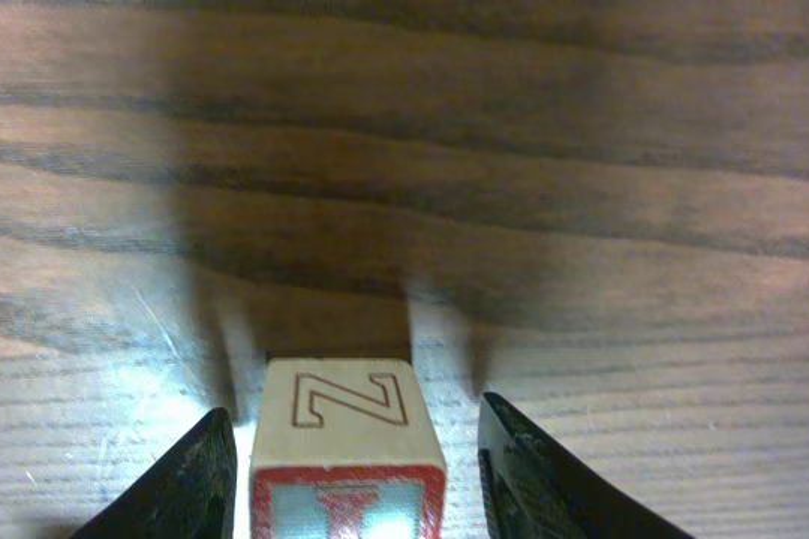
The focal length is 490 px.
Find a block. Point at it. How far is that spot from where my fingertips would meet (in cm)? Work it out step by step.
Where the fingertips would meet: pixel (341, 445), depth ~ 9.5 cm
Block: pixel (349, 470), depth ~ 7.2 cm
Ahead = object depth - fingertip depth = 7.2 - 9.5 = -2.3 cm
Right of the fingertips ~ 0.1 cm
Down from the fingertips ~ -0.4 cm
Total distance = sqrt(ahead**2 + right**2 + down**2) = sqrt((-2.3)**2 + 0.1**2 + (-0.4)**2) = 2.3 cm
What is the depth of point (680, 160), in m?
0.088
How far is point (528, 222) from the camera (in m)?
0.091
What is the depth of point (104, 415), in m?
0.101
